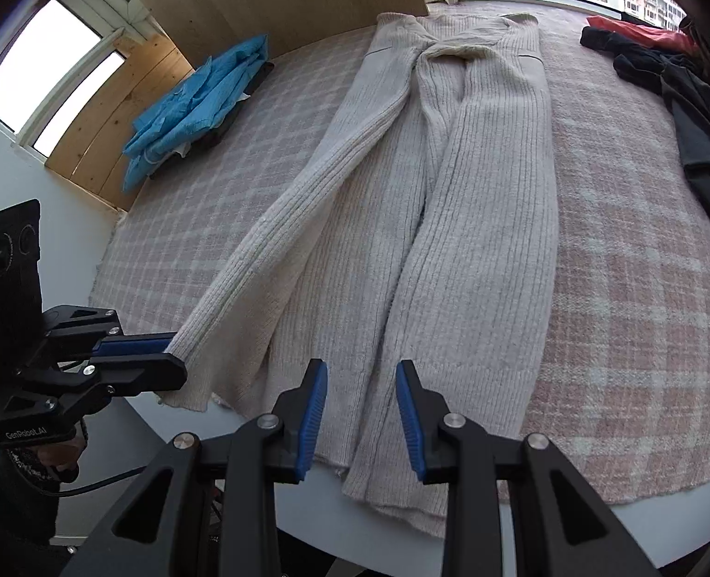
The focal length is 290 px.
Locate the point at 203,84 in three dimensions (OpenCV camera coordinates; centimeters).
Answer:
(-23.7, -31.8, 31.3)

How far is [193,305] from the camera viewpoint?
0.242 metres

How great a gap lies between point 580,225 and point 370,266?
13.9cm

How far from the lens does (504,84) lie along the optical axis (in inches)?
6.53

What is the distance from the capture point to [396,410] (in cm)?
12.9

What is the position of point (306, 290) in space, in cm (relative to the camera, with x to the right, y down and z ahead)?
(-3.2, 0.1, 18.4)

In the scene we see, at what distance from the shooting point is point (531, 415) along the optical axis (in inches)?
4.60

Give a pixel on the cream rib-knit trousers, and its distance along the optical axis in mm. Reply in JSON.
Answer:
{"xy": [452, 216], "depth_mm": 150}

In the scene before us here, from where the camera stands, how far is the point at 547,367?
121 mm

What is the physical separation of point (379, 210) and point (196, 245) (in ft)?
0.682

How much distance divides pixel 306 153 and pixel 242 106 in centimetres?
24.7

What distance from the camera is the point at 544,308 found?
0.112 meters

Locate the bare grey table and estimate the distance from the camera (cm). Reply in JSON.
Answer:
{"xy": [189, 418], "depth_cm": 21.7}

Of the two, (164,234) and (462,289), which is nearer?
(462,289)

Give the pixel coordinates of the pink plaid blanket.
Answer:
(638, 262)

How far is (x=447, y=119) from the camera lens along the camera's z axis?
174mm

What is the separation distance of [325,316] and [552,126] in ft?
0.751

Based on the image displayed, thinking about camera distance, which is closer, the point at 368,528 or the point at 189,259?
the point at 368,528

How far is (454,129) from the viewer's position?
0.163 m

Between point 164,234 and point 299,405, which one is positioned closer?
point 299,405
